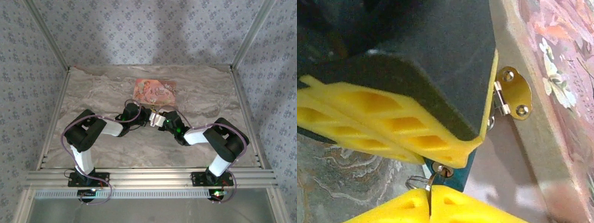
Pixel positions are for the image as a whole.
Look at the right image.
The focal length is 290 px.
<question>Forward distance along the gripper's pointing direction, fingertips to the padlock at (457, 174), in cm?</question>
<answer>1.2cm</answer>
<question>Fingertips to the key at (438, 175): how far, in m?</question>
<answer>0.012m</answer>
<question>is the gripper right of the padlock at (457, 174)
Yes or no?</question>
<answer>no</answer>
